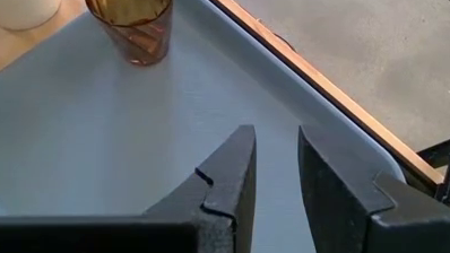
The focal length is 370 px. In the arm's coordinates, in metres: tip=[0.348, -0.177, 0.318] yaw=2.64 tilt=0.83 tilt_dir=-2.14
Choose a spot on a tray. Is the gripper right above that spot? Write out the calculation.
Tray: at (76, 137)
Going straight down, the gripper lands at: (232, 228)
Gap right in the image ~ -0.182 m
Gap up in the image ~ 0.094 m
Image right, in the arm's axes = (cos(yaw), sin(yaw)) = (cos(2.64), sin(2.64)) = (-0.877, 0.481)
Image up, in the arm's axes = (-sin(yaw), cos(yaw)) = (-0.481, -0.877)
Move = gap right * image right + gap up * image up = -0.182 * (-0.877, 0.481) + 0.094 * (-0.481, -0.877) = (0.114, -0.170) m
Goal = tip + move = (0.348, -0.177) + (0.114, -0.170) = (0.462, -0.347) m
Distance to move = sqrt(0.114**2 + (-0.170)**2) = 0.205 m
Lined up (within 0.02 m)? 0.205 >= 0.02, so no
